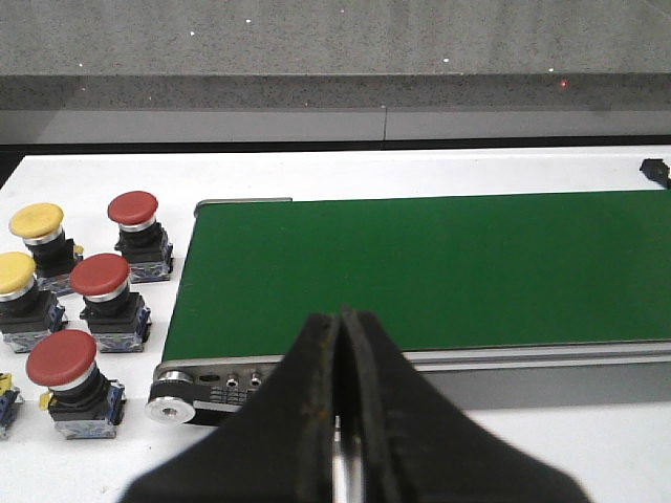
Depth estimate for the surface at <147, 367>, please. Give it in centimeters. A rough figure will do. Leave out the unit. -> 38
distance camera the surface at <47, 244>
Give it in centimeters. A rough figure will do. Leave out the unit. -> 40
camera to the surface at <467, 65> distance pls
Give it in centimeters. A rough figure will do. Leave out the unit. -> 55
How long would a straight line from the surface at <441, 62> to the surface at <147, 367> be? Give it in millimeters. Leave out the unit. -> 418
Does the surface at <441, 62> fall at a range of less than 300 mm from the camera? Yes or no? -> No
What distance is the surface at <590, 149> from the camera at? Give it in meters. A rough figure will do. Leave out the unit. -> 0.61
